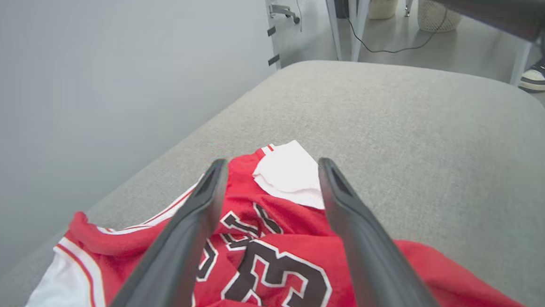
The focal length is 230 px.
Operator: Tell me how far into the scene the point at (x=252, y=121) sits, measured from the camera. I need it in centimeters. Digits only.
Robot: 40
Operator: ok so the garment seen at (x=264, y=270) and the point at (x=390, y=175), which one is further away from the camera in this shot
Robot: point at (x=390, y=175)
Operator: Depth-wise, the point at (x=225, y=25) or the point at (x=490, y=164): which comes first?
Robot: point at (x=490, y=164)
Operator: need distance the garment seen at (x=264, y=270) to the point at (x=390, y=175)
I need it in centimeters. Digits only.
Robot: 18
Operator: how far behind the point at (x=180, y=271), depth-wise, is the point at (x=309, y=282)? I need it in centimeters. Digits only.
Robot: 10
Operator: Can you tell how far the point at (x=468, y=226) is from the camera? I need it in centimeters. Digits only.
Robot: 21
